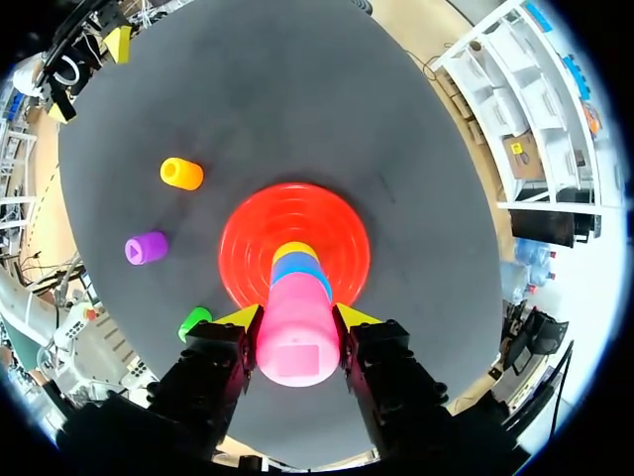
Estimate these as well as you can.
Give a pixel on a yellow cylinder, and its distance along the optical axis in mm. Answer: 295,247, 199 millimetres
